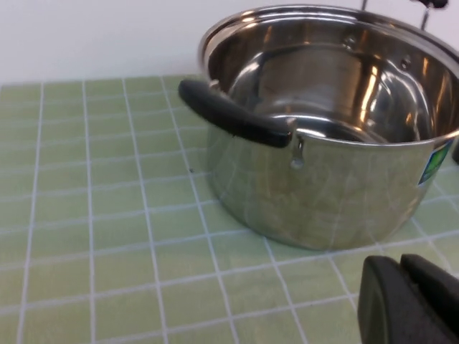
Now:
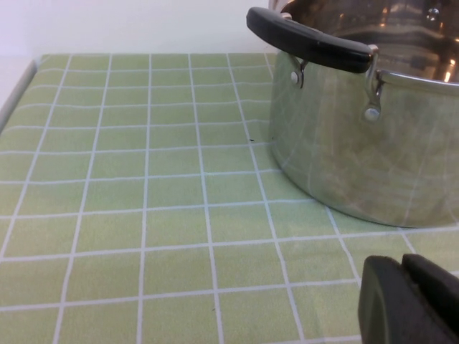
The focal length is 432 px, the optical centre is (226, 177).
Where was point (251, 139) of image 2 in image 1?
[190, 169]
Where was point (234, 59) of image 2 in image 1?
[169, 82]
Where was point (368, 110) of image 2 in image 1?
[293, 161]
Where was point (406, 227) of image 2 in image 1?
[332, 250]
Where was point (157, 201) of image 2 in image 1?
[103, 243]
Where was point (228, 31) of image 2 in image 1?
[162, 56]
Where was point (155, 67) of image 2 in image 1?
[90, 94]
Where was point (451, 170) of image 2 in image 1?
[365, 206]
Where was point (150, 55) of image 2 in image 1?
[83, 81]
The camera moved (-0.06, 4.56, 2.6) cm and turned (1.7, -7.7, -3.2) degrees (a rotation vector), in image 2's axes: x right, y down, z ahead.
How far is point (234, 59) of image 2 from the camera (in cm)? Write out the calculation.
In image 1: (169, 82)
Lens distortion: small
Corrected for the turn = (169, 82) rotated by (-1.7, 7.7, 3.2) degrees = (232, 95)
Shift in y = 95 − 59 = 36 px
Pixels from centre = 95 − 177 = -82 px
Depth = (focal length × move down − pixels from centre × move ahead) ÷ shift = (432 × 4.56 − (-82) × 2.6) ÷ 36 = (1969.92 − (-213.2)) ÷ 36 = 2183.12 ÷ 36 = 60.6 cm
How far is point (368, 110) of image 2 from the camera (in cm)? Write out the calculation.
In image 1: (293, 161)
Lens distortion: small
Corrected for the turn = (293, 161) rotated by (-1.7, 7.7, 3.2) degrees = (354, 179)
Shift in y = 179 − 110 = 69 px
Pixels from centre = 179 − 177 = 2 px
Depth = (focal length × move down − pixels from centre × move ahead) ÷ shift = (432 × 4.56 − 2 × 2.6) ÷ 69 = (1969.92 − 5.2) ÷ 69 = 1964.72 ÷ 69 = 28.5 cm
